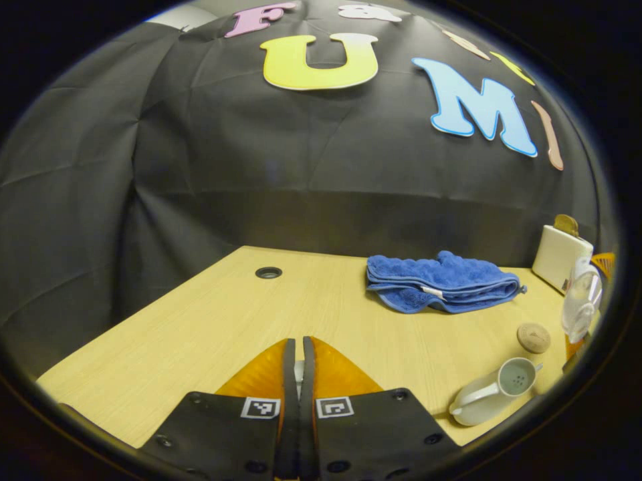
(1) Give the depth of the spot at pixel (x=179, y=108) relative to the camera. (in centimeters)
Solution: 43.6
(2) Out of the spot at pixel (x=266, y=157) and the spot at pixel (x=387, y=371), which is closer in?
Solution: spot at pixel (x=387, y=371)
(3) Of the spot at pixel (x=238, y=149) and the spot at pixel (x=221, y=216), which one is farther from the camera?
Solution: spot at pixel (x=221, y=216)
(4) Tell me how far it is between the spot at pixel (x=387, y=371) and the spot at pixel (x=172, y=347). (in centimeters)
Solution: 27.9
